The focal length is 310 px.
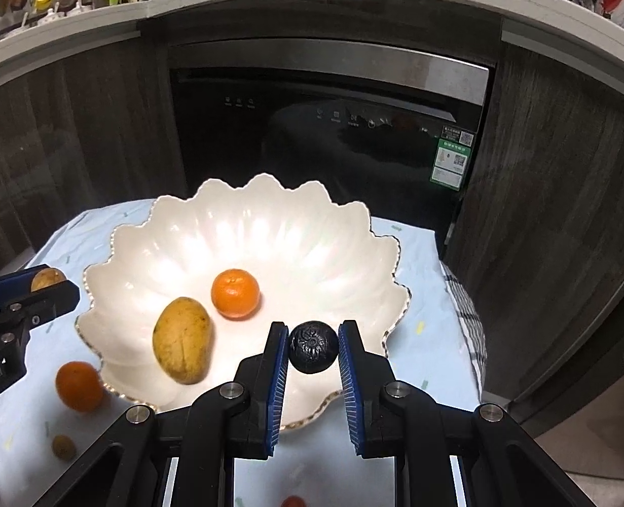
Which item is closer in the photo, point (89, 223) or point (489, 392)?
point (89, 223)

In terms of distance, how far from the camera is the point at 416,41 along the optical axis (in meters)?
0.304

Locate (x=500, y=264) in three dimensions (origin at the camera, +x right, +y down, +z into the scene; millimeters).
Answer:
(290, 19, 420)

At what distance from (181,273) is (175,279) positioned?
0.033 ft

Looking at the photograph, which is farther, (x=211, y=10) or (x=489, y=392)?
(x=489, y=392)

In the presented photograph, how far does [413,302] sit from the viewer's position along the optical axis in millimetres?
295

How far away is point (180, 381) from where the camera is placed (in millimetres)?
218

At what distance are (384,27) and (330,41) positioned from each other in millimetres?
80

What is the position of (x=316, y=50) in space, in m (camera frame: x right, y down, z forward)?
(0.006, -0.283, 0.371)

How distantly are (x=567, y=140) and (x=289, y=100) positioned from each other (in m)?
0.404

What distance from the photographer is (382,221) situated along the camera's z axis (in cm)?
39.0

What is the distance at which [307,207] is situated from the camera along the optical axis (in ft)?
1.119

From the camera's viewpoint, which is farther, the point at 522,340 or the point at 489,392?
the point at 489,392

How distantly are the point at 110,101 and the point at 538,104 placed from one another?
0.713 metres

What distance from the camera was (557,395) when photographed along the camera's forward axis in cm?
42.2

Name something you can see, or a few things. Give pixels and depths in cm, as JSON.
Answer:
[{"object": "yellow mango", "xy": [181, 339], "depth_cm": 22.5}, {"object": "pale blue cloth", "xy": [415, 255], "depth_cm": 34.1}, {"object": "dark dishwasher door", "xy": [328, 133], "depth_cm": 44.9}, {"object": "white scalloped bowl", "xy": [307, 224], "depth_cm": 33.9}]

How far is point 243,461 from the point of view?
188 millimetres

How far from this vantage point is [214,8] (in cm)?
39.2
